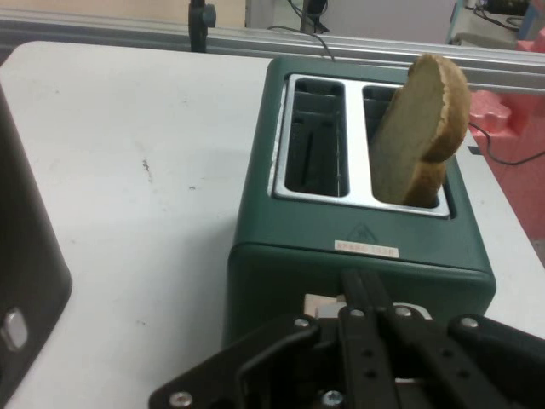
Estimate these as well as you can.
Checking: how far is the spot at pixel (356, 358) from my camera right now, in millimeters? Depth: 114 millimeters.
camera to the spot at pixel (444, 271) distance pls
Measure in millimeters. Somewhere near 237 millimeters.
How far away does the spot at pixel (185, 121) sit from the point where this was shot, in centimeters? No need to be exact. It's 60 centimeters away.
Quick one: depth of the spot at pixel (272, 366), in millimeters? About 125 millimeters from the camera.
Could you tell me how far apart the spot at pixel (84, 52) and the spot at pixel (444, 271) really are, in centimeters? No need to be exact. Approximately 63 centimeters.
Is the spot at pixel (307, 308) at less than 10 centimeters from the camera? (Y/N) N
